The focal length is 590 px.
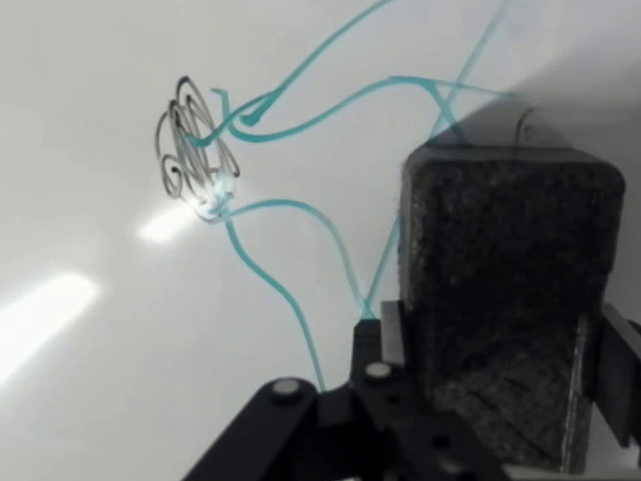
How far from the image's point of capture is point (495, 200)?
13.2 cm

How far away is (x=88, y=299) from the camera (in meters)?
0.182

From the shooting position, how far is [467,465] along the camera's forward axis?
86 millimetres

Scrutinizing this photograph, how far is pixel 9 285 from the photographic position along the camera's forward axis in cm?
18.3

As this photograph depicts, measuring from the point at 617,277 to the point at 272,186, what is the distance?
0.102 meters

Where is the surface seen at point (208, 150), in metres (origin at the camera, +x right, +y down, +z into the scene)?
(-0.030, -0.024, 0.166)

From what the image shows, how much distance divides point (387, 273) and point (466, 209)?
0.043 m

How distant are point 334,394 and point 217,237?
0.067 meters

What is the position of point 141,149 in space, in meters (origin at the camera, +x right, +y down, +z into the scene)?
(-0.048, -0.025, 0.168)

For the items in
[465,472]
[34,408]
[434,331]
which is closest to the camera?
[465,472]

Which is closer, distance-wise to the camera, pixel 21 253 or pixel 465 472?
pixel 465 472

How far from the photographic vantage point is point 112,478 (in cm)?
19.8

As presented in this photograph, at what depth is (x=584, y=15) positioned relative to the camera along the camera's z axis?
0.146 meters

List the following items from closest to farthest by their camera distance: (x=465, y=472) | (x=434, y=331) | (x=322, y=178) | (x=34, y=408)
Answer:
1. (x=465, y=472)
2. (x=434, y=331)
3. (x=322, y=178)
4. (x=34, y=408)

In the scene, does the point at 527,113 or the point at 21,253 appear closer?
the point at 527,113

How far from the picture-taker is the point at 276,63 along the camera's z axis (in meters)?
0.158

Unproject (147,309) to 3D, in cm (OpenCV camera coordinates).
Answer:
(-5.1, 2.1, 18.1)

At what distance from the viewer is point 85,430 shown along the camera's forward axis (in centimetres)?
19.4

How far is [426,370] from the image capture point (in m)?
0.143

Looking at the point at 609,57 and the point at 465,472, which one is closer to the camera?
the point at 465,472

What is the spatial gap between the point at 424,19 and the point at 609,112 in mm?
55

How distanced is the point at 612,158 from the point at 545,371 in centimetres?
6.1
